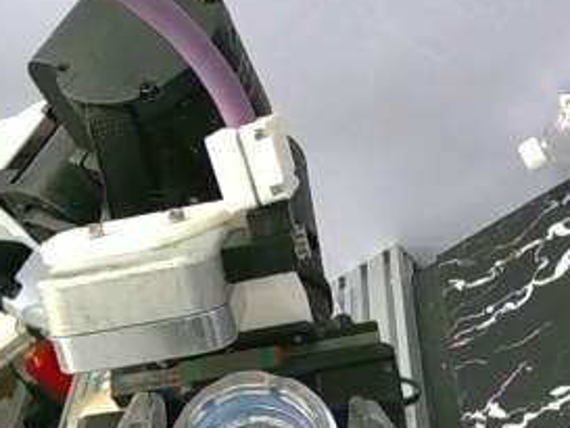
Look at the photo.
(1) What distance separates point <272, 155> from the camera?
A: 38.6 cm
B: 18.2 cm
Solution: B
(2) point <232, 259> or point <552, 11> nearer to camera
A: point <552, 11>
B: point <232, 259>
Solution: B
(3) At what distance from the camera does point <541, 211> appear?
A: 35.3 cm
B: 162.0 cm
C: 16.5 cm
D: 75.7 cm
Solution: D
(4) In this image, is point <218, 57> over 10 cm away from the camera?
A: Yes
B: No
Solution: A
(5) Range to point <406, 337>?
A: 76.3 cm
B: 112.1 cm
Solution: A
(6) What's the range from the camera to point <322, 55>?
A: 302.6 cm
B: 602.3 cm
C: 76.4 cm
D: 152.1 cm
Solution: C
